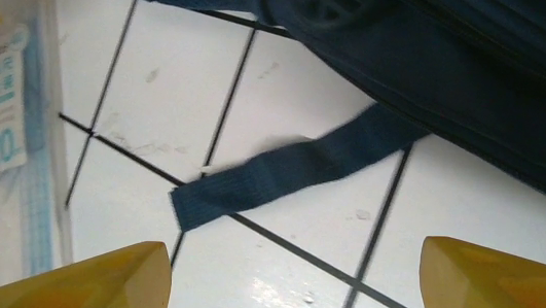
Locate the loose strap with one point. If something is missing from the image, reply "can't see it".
(284,169)
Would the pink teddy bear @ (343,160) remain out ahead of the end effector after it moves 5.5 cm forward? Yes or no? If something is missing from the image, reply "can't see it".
can't see it
